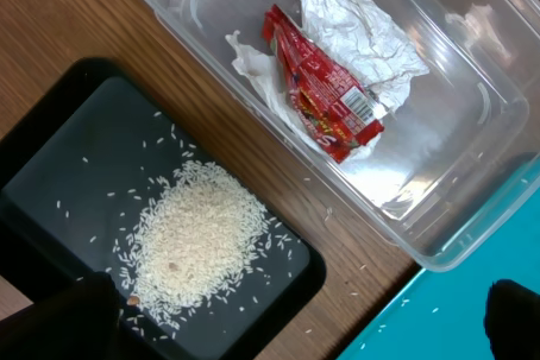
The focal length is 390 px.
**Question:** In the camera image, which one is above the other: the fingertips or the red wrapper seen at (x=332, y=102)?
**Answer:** The red wrapper seen at (x=332, y=102).

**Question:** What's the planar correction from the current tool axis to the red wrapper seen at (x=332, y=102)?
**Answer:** Right 24 millimetres, down 26 millimetres.

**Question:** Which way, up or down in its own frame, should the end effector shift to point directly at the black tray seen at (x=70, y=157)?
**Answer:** Down.

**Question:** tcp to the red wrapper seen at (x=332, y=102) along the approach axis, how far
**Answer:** 232 millimetres.

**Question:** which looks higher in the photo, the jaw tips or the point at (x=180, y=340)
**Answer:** The jaw tips.

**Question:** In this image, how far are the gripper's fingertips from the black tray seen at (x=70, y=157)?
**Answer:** 321 millimetres.

